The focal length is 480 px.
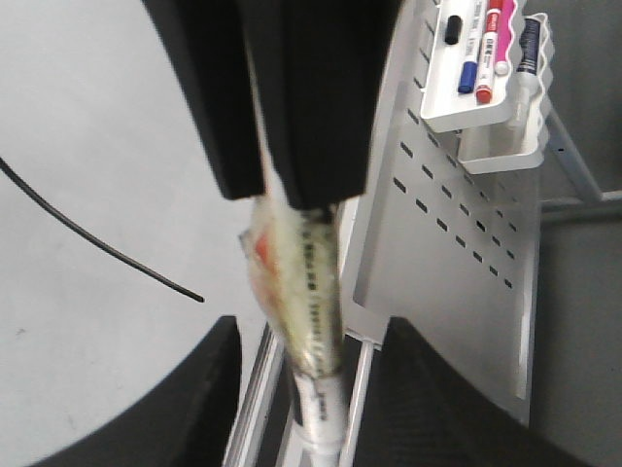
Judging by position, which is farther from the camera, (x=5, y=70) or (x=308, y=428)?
(x=5, y=70)

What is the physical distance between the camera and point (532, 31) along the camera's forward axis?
53.7cm

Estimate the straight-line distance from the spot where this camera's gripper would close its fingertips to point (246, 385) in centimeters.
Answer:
19.2

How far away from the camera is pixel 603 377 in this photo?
0.89 m

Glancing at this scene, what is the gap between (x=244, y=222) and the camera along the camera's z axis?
0.30 meters

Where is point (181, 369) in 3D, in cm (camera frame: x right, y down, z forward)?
(-2.3, 2.8, 8.6)

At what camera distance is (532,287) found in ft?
2.10

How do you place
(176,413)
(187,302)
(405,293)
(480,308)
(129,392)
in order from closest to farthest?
(176,413)
(129,392)
(187,302)
(405,293)
(480,308)

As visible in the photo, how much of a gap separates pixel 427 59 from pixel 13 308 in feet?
1.49

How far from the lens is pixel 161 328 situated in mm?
253

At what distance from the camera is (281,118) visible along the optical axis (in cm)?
8.9

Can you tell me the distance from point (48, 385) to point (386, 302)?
26.7 cm

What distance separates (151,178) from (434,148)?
0.33 m

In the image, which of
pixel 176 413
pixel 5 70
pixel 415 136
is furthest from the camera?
pixel 415 136

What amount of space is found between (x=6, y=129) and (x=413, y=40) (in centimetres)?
40.4

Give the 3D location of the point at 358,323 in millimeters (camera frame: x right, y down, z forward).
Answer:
(36, 84, 368)

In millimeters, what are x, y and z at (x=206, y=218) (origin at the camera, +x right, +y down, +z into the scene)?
(-61, 2, 280)

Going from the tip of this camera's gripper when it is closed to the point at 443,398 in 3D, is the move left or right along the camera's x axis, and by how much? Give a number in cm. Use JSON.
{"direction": "right", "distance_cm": 2.2}

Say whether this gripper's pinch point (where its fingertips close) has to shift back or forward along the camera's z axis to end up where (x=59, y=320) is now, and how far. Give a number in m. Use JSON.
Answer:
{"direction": "forward", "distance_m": 0.102}

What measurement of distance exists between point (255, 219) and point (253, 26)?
4.7cm

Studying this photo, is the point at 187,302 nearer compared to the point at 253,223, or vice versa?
the point at 253,223

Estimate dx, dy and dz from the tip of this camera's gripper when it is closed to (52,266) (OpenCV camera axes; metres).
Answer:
(-0.116, -0.010, 0.102)

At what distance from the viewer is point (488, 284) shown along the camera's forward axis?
22.28 inches

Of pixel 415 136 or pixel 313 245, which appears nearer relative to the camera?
pixel 313 245

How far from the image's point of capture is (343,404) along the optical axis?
4.76 inches

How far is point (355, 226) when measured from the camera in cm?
37.6

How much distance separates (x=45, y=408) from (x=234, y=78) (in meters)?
0.19
